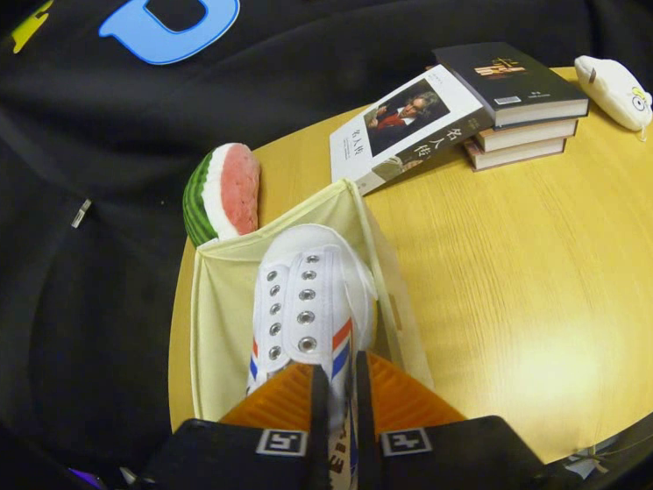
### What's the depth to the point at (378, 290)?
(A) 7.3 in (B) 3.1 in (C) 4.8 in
(A) 7.3 in

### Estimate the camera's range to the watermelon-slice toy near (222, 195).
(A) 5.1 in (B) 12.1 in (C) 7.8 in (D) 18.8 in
(D) 18.8 in

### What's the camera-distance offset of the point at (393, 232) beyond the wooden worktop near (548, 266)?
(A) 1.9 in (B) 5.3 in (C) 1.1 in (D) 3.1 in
(B) 5.3 in

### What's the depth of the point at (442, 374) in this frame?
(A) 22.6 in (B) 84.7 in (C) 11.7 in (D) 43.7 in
(C) 11.7 in

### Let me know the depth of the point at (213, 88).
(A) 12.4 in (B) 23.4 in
(B) 23.4 in

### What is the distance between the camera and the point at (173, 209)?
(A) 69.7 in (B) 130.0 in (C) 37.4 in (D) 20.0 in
(C) 37.4 in

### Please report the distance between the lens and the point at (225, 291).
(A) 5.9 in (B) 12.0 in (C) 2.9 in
(B) 12.0 in

